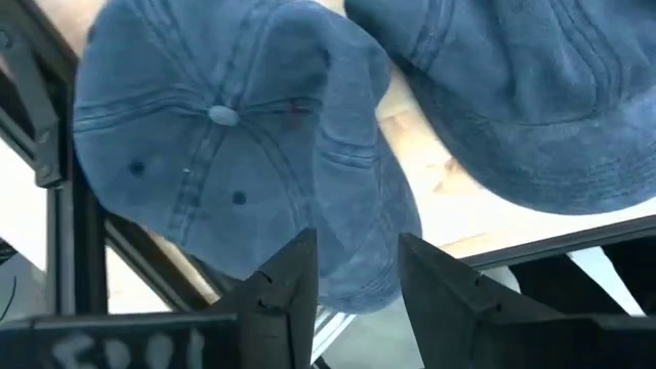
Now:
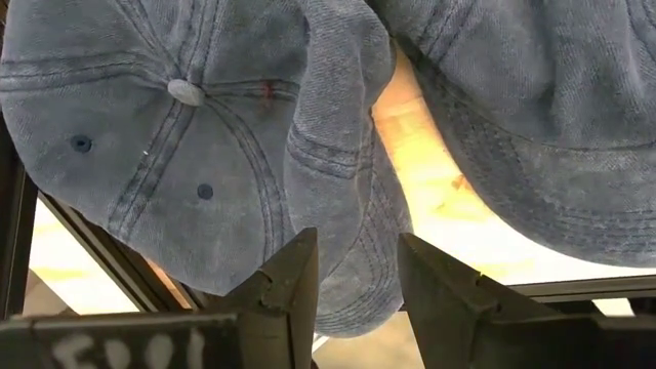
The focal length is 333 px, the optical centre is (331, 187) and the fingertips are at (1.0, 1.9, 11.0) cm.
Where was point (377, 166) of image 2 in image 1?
[384, 157]
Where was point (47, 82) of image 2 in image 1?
[114, 120]
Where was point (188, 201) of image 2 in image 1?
[226, 207]
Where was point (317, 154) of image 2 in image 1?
[342, 151]
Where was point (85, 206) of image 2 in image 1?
[147, 219]
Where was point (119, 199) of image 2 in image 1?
[173, 210]
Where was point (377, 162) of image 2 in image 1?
[383, 154]
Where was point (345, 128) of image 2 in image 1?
[364, 129]
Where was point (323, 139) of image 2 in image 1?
[348, 139]
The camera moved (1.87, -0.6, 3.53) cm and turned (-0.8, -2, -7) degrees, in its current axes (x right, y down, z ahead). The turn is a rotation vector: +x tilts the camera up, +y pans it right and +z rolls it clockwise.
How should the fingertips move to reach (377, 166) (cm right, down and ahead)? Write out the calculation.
Match in image 1: (384, 157)
Lens distortion: small
Corrected for the turn = (384, 157) rotated by (0.8, 2, 7) degrees = (400, 160)
Shift in x = 400 - 377 = 23 px
Pixels from centre = 400 - 331 = 69 px
Depth = (focal length * move right - pixels from centre * move ahead) / shift = (333 * 1.87 - 69 * 3.53) / 23 = (622.71 - 243.57) / 23 = 379.14 / 23 = 16.5 cm
Right of the camera = (x - centre x) * depth / focal length = (377 - 331) * 16.5 / 333 = 2.3 cm
Down from the camera = (y - centre y) * depth / focal length = (166 - 187) * 16.5 / 333 = -1.0 cm
From the fingertips = (right, down, depth) - fingertips = (2.3, -1.0, 16.5) - (1.0, 1.9, 11.0) = (1.3, -2.9, 5.5) cm
Would the fingertips close on that exact spot? no
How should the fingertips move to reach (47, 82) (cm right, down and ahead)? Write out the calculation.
Match in image 1: (114, 120)
Lens distortion: small
Corrected for the turn = (114, 120) rotated by (0.8, 2, 7) degrees = (139, 92)
Shift in x = 139 - 47 = 92 px
Pixels from centre = 139 - 331 = -192 px
Depth = (focal length * move right - pixels from centre * move ahead) / shift = (333 * 1.87 - (-192) * 3.53) / 92 = (622.71 - (-677.76)) / 92 = 1300.47 / 92 = 14.1 cm
Right of the camera ~ -12.2 cm
Down from the camera ~ -4.5 cm
From the fingertips = (right, down, depth) - fingertips = (-12.2, -4.5, 14.1) - (1.0, 1.9, 11.0) = (-13.2, -6.4, 3.1) cm
Would the fingertips close on that exact spot? no
